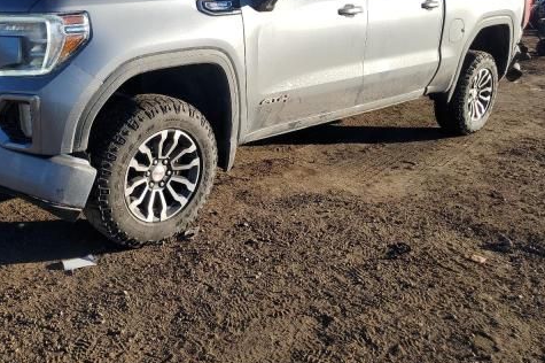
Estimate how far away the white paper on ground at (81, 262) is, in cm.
337.3
